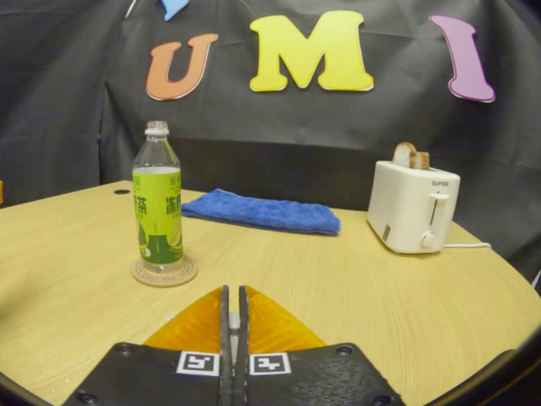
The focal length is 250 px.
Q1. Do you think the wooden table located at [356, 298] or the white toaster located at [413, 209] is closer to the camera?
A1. The wooden table

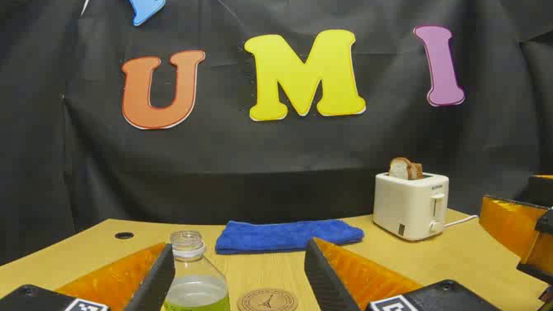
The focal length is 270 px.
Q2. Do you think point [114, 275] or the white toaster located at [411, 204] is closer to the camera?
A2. Point [114, 275]

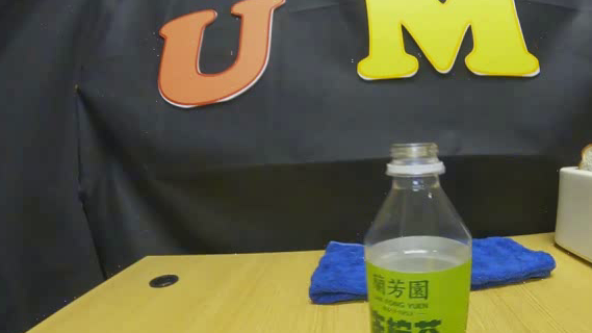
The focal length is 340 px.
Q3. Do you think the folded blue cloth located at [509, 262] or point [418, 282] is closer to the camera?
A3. Point [418, 282]

